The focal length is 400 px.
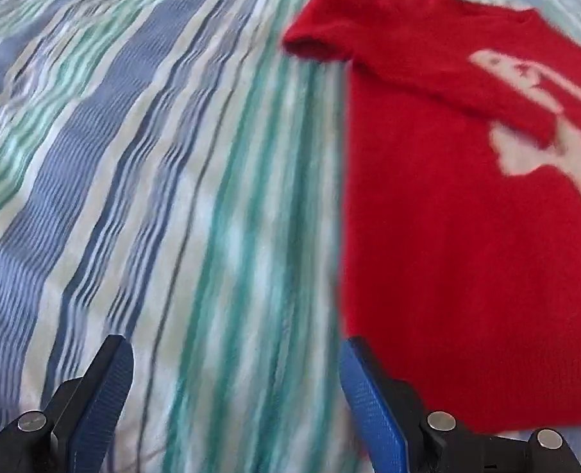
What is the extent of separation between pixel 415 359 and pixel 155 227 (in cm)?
16.4

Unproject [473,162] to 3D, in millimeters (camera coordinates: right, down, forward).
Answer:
(133, -52, 261)

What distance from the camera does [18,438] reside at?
0.191 feet

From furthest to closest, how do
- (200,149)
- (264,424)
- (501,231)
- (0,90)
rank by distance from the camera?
(0,90) > (200,149) > (501,231) > (264,424)

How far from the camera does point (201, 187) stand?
0.24 metres

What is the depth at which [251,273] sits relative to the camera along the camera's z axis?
215 mm

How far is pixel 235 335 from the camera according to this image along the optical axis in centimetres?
19.6

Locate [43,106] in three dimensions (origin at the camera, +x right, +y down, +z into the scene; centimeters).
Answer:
(-21.9, -11.9, 29.4)

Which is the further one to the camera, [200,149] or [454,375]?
[200,149]

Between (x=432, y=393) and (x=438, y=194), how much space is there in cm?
12.3

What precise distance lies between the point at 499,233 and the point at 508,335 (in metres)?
0.07

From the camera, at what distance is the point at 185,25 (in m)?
0.37

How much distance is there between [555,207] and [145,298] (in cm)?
28.0

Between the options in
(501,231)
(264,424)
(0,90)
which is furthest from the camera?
(0,90)

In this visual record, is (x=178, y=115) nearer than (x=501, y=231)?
No

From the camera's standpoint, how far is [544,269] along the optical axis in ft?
0.70

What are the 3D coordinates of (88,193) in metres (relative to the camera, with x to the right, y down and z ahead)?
(-0.134, -0.029, 0.239)

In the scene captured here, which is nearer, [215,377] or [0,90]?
[215,377]

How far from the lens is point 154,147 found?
262 millimetres

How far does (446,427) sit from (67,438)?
0.260 ft

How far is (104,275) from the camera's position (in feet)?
0.68

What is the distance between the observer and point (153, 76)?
0.31m

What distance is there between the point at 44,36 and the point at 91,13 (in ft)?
0.22
